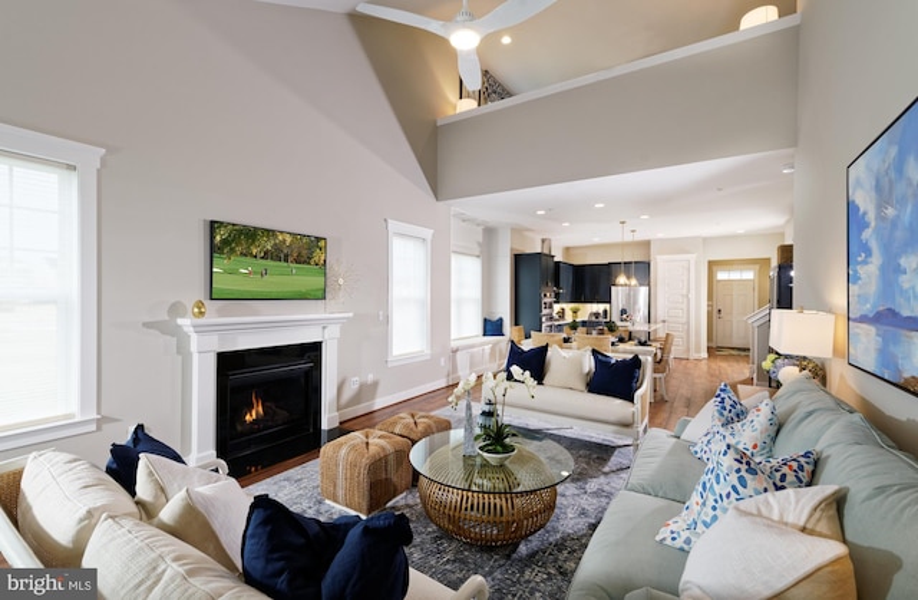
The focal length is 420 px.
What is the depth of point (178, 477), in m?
1.425
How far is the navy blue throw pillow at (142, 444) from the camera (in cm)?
160.2
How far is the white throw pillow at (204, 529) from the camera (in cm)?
123.0
